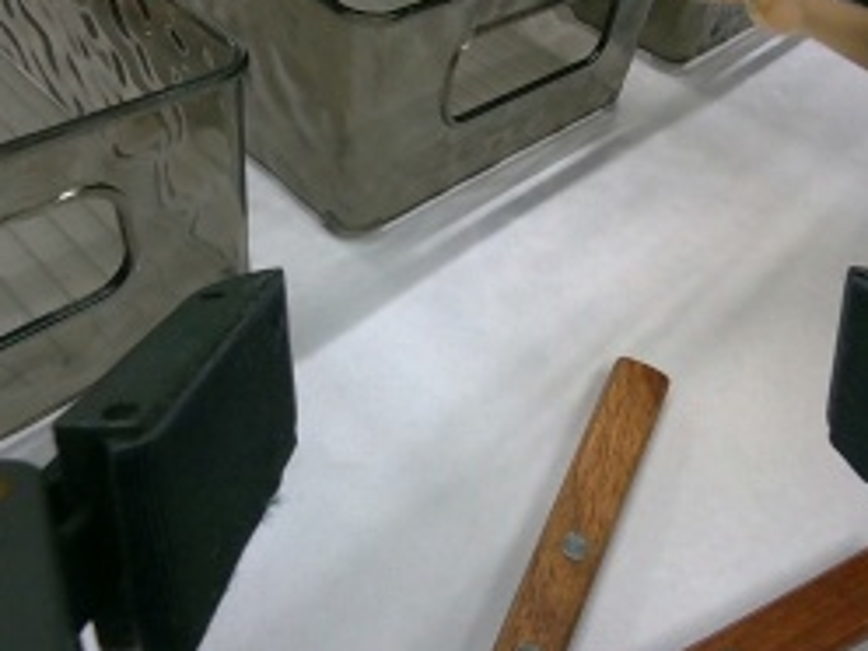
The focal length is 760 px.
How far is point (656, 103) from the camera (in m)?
0.33
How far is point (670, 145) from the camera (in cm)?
30.8
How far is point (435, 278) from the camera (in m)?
0.23
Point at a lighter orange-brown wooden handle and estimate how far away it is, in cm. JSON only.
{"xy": [533, 642], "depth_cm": 15.2}
